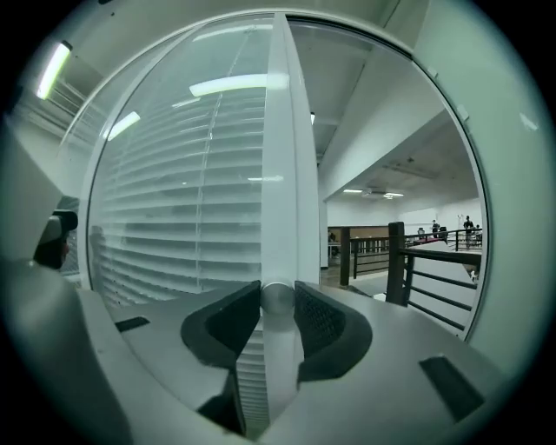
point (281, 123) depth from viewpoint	143 mm.
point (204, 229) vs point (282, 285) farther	Point (204, 229).
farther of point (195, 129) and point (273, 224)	Point (195, 129).
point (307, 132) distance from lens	142 mm.
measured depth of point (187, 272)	147 mm.
